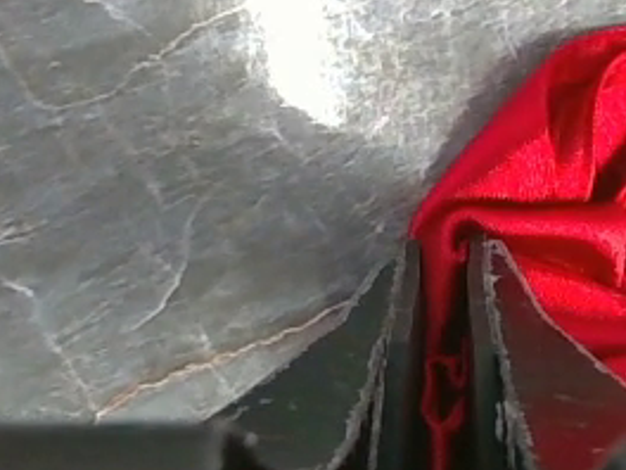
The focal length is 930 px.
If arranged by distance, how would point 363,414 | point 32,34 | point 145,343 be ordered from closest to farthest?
1. point 363,414
2. point 32,34
3. point 145,343

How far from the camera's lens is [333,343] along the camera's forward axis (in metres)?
0.103

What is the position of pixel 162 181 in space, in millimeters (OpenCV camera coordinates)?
(-21, -8, 135)

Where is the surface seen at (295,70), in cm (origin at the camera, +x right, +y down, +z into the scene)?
(-0.2, -2.4, 13.4)

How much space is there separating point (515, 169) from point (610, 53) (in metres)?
0.026

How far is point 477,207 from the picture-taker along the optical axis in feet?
0.485

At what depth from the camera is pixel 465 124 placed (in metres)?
0.148

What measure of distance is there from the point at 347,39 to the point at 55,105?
41mm

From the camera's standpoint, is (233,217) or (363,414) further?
(233,217)

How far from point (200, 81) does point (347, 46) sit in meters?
0.022

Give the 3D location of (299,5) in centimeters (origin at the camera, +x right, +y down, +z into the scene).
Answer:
(-0.2, -3.2, 13.1)

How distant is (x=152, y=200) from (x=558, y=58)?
6.7cm

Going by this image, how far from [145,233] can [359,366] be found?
52mm

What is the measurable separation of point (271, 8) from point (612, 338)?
8.1cm

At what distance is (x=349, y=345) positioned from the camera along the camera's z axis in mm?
102

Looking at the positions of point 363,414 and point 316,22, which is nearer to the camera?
point 363,414

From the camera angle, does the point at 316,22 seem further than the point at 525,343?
Yes

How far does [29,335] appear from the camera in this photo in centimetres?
13.7

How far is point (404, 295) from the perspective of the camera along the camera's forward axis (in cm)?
12.4

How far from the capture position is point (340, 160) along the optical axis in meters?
0.143

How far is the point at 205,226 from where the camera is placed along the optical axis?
0.458 ft

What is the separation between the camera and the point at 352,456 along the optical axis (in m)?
0.078

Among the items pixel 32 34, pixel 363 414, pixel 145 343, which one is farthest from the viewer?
pixel 145 343
